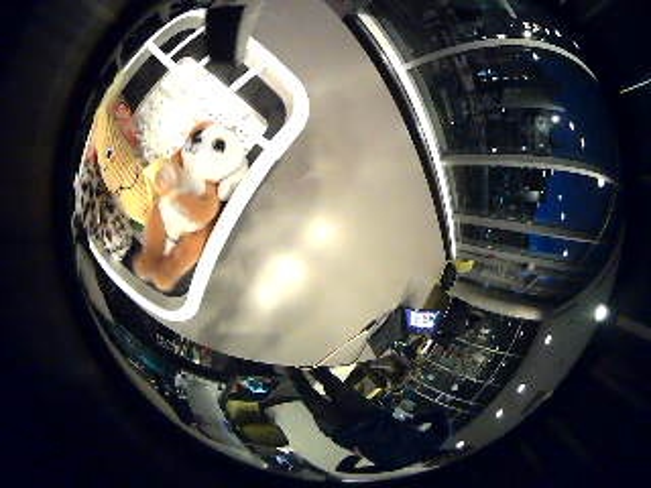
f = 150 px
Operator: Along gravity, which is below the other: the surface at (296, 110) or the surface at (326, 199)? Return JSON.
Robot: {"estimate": "surface at (326, 199)"}
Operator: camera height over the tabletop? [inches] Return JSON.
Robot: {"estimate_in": 12.2}
